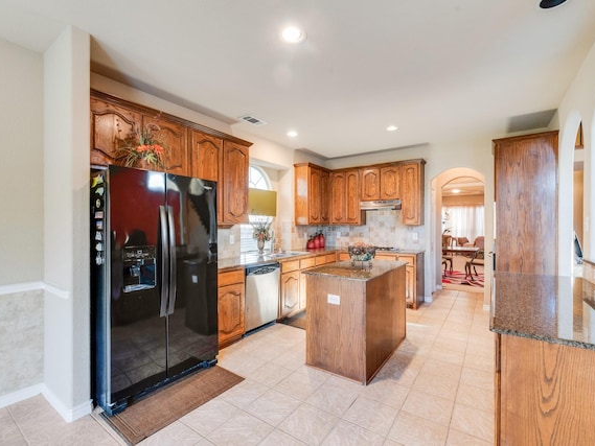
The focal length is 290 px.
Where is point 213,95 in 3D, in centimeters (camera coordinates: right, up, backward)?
(-88, 135, -307)

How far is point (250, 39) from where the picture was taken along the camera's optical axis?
2.10m

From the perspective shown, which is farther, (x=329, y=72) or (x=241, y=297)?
(x=241, y=297)

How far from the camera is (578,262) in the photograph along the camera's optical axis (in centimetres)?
324

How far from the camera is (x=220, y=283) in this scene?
9.95 ft

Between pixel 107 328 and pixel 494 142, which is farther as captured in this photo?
pixel 494 142

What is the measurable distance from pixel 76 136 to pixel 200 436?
85.5 inches

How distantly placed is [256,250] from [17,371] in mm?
2923

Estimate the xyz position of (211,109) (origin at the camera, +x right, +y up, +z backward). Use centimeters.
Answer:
(-101, 135, -344)

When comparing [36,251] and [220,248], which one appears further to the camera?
[220,248]

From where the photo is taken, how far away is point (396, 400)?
84.6 inches

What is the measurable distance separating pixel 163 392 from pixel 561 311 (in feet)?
8.79

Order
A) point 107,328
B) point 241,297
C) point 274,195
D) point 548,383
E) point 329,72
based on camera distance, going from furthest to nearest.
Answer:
point 274,195
point 241,297
point 329,72
point 107,328
point 548,383

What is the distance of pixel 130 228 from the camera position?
6.98 feet

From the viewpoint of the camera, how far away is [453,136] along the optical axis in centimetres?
433

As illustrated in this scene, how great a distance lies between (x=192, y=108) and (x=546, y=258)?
453 centimetres

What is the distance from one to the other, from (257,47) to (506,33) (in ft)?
5.86

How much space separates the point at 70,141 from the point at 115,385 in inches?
68.6

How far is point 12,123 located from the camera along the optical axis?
222 centimetres

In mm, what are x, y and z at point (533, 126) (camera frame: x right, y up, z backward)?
(3310, 1345, -3885)

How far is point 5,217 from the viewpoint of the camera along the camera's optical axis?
2192 millimetres

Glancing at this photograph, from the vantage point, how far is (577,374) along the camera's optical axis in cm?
102

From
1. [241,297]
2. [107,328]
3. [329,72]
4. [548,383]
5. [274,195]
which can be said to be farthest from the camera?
[274,195]
